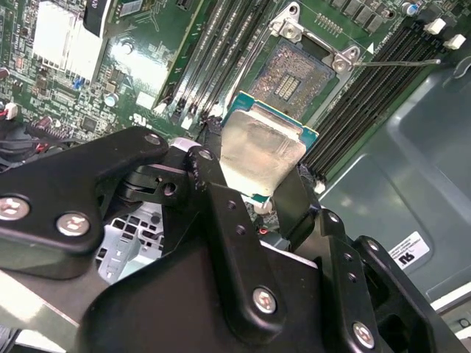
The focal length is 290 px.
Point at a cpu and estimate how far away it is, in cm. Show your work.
Position in the image: (261, 151)
Endpoints: (221, 130), (291, 170)
Size in the image = √((291 − 221)² + (170 − 130)²) = 81 px
True size ≈ 4.2 cm
Distance = focal length × true size ÷ size in the image = 290 × 4.2 ÷ 81 = 15.0 cm
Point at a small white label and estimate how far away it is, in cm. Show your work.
Position in the image: (405, 251)
Endpoints: (402, 240), (417, 259)
Size in the image = √((417 − 402)² + (259 − 240)²) = 24 px
True size ≈ 1.5 cm
Distance = focal length × true size ÷ size in the image = 290 × 1.5 ÷ 24 = 18.1 cm
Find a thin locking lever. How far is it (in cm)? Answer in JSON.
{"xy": [397, 63], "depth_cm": 21.8}
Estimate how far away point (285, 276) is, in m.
0.08
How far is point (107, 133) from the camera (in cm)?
26.1
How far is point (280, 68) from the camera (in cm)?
22.3
